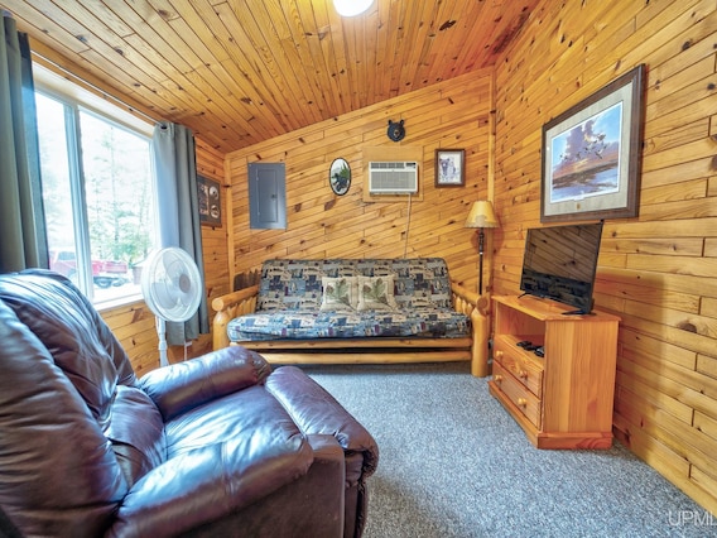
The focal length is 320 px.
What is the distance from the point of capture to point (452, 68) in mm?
3082

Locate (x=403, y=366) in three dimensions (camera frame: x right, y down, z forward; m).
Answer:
(0.40, 0.86, 2.80)

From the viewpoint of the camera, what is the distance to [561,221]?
2.17 metres

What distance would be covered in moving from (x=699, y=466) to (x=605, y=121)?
5.62 ft

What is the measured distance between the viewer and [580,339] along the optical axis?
158cm

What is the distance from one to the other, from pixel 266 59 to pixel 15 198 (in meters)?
1.61

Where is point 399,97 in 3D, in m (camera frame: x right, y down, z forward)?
(0.45, -1.81, 3.37)

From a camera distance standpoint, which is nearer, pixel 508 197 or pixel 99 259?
pixel 99 259

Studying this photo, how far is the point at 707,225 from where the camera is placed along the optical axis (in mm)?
1232

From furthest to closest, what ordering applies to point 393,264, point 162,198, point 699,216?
point 393,264 > point 162,198 > point 699,216

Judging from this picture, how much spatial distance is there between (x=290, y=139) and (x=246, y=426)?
3.06 m

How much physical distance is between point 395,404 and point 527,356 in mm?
899

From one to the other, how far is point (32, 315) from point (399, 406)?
186cm

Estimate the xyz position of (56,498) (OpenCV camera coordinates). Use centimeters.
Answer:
(-59, 45, 66)

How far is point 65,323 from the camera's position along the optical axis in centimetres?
102

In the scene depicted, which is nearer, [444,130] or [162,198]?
[162,198]

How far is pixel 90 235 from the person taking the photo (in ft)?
7.03

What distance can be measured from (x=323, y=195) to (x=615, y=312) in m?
2.75

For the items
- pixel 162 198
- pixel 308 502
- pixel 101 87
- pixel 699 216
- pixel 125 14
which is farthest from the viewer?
pixel 162 198

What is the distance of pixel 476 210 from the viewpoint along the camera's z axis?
303cm

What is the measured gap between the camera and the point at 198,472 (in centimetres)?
77

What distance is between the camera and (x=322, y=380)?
8.43 feet

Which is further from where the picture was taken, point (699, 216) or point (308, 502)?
point (699, 216)
